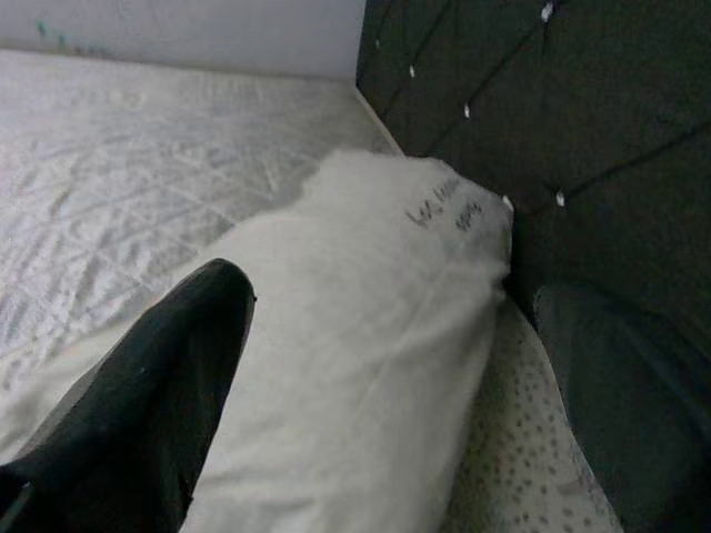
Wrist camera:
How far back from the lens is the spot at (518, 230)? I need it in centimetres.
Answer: Around 63.4 centimetres
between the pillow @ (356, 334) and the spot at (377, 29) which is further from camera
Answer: The spot at (377, 29)
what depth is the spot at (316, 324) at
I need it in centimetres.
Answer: Around 35.0 centimetres
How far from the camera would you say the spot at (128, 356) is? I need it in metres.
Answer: Around 0.063 metres
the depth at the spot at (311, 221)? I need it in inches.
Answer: Around 17.8 inches
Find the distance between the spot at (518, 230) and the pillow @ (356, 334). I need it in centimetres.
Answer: Around 37.9 centimetres
